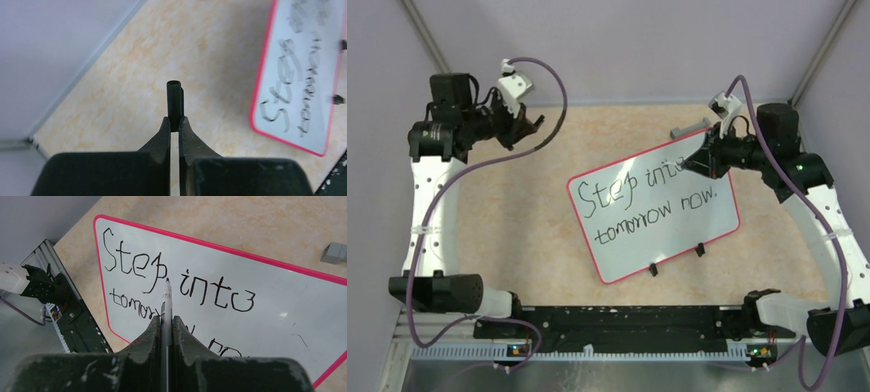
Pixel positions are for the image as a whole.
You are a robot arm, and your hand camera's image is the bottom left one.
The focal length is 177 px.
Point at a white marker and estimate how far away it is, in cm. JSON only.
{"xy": [167, 298], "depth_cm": 16.4}
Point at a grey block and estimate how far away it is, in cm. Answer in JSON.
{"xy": [335, 253], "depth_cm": 36.0}
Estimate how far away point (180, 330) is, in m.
0.10
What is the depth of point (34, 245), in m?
0.72
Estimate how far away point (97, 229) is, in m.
0.33
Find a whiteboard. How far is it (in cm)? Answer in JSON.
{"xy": [286, 294], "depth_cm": 20.7}
